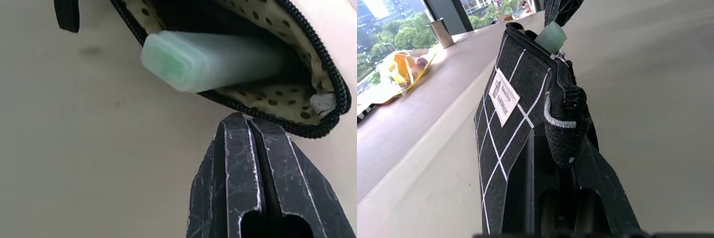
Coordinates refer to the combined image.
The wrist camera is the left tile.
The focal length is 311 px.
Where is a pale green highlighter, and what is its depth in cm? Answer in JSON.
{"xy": [210, 60], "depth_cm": 12.4}
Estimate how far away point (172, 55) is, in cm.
11.9
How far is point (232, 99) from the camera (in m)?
0.132
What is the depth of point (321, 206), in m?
0.060
